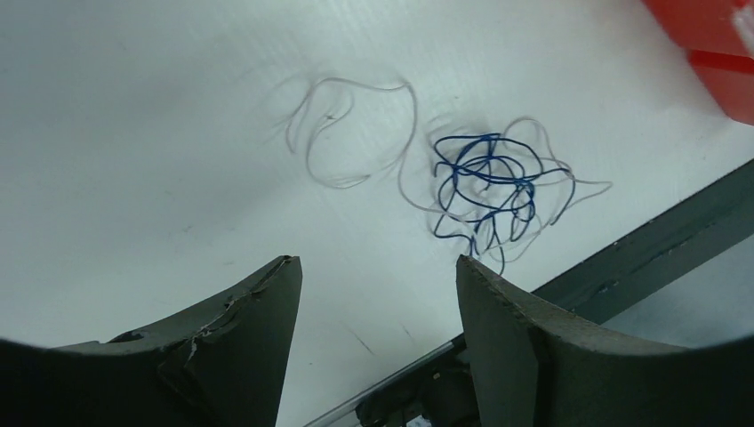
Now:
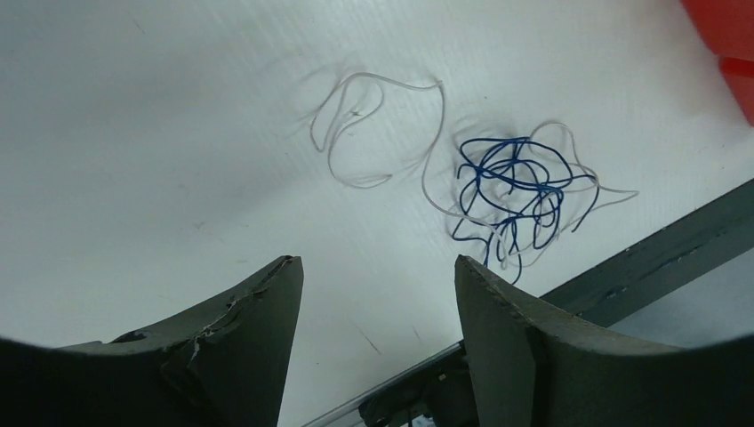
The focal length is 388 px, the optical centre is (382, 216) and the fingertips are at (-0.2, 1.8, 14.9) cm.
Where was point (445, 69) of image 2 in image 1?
[414, 72]
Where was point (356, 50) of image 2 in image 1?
[327, 57]
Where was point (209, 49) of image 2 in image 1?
[187, 62]
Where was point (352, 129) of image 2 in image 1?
[328, 132]
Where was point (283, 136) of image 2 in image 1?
[262, 141]
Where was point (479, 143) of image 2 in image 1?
[453, 141]
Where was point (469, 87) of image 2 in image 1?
[439, 88]
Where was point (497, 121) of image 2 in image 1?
[470, 119]
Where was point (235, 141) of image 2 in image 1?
[216, 148]
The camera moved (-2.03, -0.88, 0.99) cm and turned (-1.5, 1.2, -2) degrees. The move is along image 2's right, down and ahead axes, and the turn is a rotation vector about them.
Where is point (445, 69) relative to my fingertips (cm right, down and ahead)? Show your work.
In image 1: (414, 72)
Lens distortion: small
With the camera's turn undone = (414, 72) rotated by (1.5, -1.2, 2) degrees = (411, 62)
Disparity in x = 411 - 445 = -34 px
Pixels from centre = 411 - 382 = 29 px
Depth = (focal length × move right - pixels from centre × move ahead) / disparity = (388 × (-2.03) - 29 × 0.99) / (-34) = (-787.64 - 28.71) / (-34) = -816.35 / (-34) = 24.0 cm
Right of the camera = (x - centre x) × depth / focal length = (445 - 382) × 24.0 / 388 = 3.9 cm
Down from the camera = (y - centre y) × depth / focal length = (69 - 216) × 24.0 / 388 = -9.1 cm
From the fingertips = (right, down, depth) - fingertips = (3.9, -9.1, 24.0) - (-0.2, 1.8, 14.9) = (4.1, -10.9, 9.1) cm
If I closed now, would that point be between the fingertips? no
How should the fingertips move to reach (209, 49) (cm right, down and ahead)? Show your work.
In image 1: (187, 62)
Lens distortion: small
With the camera's turn undone = (187, 62) rotated by (1.5, -1.2, 2) degrees = (180, 41)
Disparity in x = 180 - 209 = -29 px
Pixels from centre = 180 - 382 = -202 px
Depth = (focal length × move right - pixels from centre × move ahead) / disparity = (388 × (-2.03) - (-202) × 0.99) / (-29) = (-787.64 - (-199.98)) / (-29) = -587.66 / (-29) = 20.3 cm
Right of the camera ≈ -9.2 cm
Down from the camera ≈ -8.9 cm
From the fingertips = (right, down, depth) - fingertips = (-9.2, -8.9, 20.3) - (-0.2, 1.8, 14.9) = (-9.0, -10.7, 5.4) cm
If I closed now, would that point be between the fingertips? no
